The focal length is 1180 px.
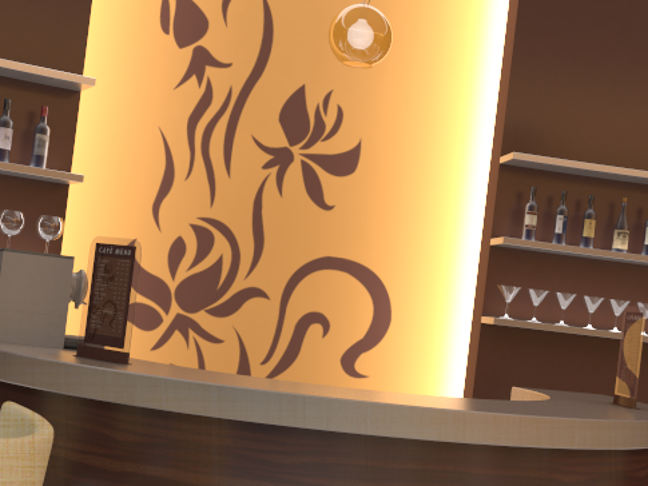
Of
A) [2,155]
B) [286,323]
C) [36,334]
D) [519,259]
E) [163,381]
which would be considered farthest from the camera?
[286,323]

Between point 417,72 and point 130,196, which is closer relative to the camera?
point 130,196

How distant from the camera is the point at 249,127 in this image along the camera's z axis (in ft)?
22.3

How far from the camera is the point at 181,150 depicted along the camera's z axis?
6685 millimetres

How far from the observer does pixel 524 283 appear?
6361 mm

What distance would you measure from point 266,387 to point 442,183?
368 centimetres

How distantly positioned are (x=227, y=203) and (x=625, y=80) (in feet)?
7.61

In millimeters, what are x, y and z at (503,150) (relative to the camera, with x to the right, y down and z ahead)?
(968, -502, 6372)

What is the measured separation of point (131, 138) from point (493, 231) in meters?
2.04

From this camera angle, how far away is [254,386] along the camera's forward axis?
3607 millimetres

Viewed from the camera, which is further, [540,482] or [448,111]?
[448,111]

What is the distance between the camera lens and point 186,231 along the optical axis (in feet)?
21.9

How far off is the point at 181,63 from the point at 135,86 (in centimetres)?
28

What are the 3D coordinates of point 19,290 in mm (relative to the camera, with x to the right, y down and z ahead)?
(-1091, 173, 4375)

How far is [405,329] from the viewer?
7.01 metres

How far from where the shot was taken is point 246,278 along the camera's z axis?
676 centimetres

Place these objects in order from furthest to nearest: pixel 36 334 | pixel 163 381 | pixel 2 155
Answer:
pixel 2 155 → pixel 36 334 → pixel 163 381

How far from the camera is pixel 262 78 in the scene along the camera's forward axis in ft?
22.3

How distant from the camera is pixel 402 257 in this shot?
23.0ft

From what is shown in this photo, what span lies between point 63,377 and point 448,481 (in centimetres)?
124

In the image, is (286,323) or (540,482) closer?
(540,482)

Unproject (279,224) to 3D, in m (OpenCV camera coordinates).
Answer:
(-0.25, -0.10, 6.82)

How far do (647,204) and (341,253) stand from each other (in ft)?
5.80
